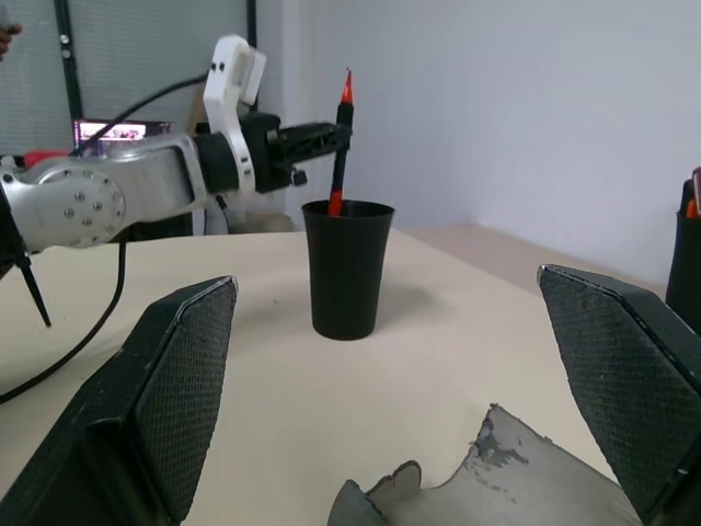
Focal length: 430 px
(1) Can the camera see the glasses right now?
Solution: No.
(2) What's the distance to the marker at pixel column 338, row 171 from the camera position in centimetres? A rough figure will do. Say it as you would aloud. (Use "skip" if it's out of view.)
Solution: Thirty-nine centimetres.
